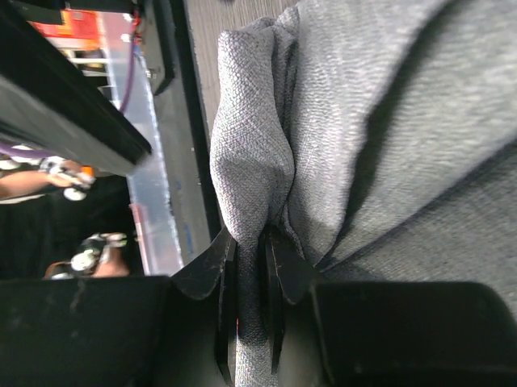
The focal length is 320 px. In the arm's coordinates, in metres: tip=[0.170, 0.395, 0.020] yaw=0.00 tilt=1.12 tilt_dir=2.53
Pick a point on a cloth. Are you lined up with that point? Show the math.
Cloth: at (361, 108)
Spot straight below the gripper: (275, 226)
Offset right in the image ≈ 0.051 m
Offset up in the image ≈ 0.059 m
Image right, in the arm's axes = (cos(yaw), sin(yaw)) = (cos(0.00), sin(0.00)) = (1.000, 0.000)
Image up, in the arm's axes = (-sin(yaw), cos(yaw)) = (0.000, 1.000)
Move = offset right × image right + offset up × image up = 0.051 × (1.000, 0.000) + 0.059 × (0.000, 1.000) = (0.051, 0.059) m
New position = tip + move = (0.170, 0.395) + (0.051, 0.059) = (0.221, 0.454) m
Length of the move = √(0.051² + 0.059²) = 0.078 m
Lined up (within 0.02 m)? 0.078 ≥ 0.02, so no
